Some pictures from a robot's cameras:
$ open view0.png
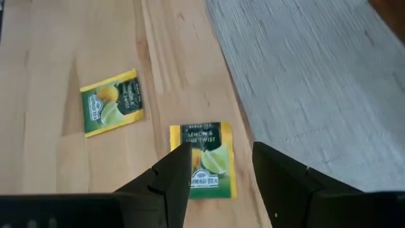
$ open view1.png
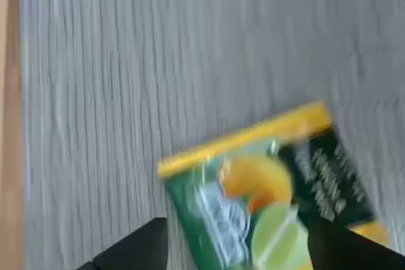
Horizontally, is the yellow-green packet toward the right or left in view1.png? right
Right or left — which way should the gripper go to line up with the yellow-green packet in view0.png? left
